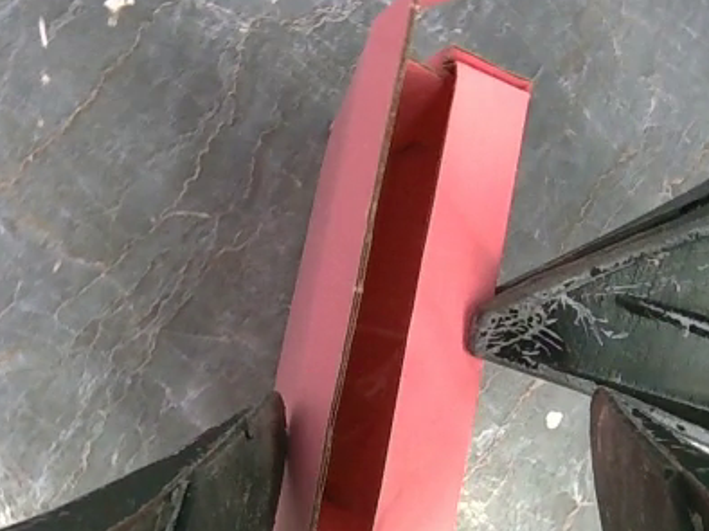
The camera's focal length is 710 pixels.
What's the distance from my viewpoint to the spot at x=276, y=413, in cm? Round it. Spell it out.
Fourteen centimetres.
Which sits further from the lens, the spot at x=51, y=360 or the spot at x=350, y=2?
The spot at x=350, y=2.
what is distance of the spot at x=314, y=175 to the camera
In cm, please. Round it. Spell it out.
Twenty-four centimetres.
depth from camera for the spot at x=117, y=146
In cm, please. Round it. Spell it out.
Twenty-two centimetres.
i need the depth for the spot at x=112, y=69
In cm, please. Round it. Spell it out.
Twenty-two centimetres.
